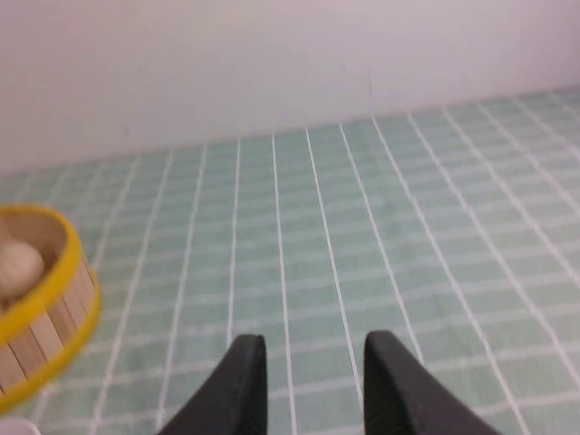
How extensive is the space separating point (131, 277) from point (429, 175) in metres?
0.340

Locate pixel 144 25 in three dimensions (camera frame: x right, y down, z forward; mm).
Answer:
(-183, -242, 725)

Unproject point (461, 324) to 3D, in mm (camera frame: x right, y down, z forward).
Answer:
(132, 83, 437)

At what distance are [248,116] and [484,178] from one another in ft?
1.119

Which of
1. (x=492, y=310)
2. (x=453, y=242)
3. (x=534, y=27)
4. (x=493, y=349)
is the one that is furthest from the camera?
(x=534, y=27)

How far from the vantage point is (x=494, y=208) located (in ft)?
1.852

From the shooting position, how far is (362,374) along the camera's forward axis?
0.411 metres

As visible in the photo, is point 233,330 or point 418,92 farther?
point 418,92

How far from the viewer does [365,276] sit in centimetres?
50.7

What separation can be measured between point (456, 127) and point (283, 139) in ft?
0.760

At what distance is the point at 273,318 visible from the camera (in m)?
0.479

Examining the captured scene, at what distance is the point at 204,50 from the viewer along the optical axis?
0.747 metres

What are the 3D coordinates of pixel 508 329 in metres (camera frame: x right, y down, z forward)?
(0.163, 0.084, 0.425)

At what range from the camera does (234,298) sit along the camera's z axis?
0.511 metres

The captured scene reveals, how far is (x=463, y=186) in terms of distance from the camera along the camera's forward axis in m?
0.610

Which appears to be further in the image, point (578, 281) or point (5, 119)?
point (5, 119)

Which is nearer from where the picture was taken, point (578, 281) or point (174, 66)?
point (578, 281)

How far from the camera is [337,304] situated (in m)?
0.481

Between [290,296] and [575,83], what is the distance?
0.554 meters

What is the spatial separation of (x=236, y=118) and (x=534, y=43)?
0.411 meters

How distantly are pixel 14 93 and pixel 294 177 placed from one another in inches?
15.83

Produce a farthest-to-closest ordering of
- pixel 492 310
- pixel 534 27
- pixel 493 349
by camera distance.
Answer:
pixel 534 27 → pixel 492 310 → pixel 493 349

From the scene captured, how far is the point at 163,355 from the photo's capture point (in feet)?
1.516
